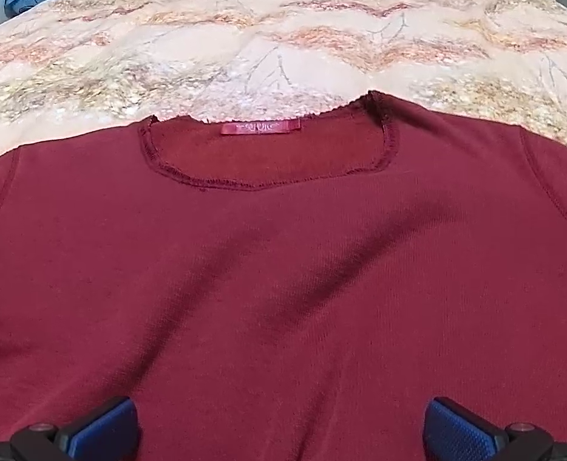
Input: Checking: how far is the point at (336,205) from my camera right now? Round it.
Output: 0.23 m
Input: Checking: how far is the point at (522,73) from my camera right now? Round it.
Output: 0.46 m
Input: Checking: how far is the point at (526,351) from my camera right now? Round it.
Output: 0.16 m
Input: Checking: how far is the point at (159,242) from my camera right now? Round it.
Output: 0.22 m
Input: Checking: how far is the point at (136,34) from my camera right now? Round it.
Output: 0.63 m
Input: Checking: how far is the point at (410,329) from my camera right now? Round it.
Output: 0.17 m
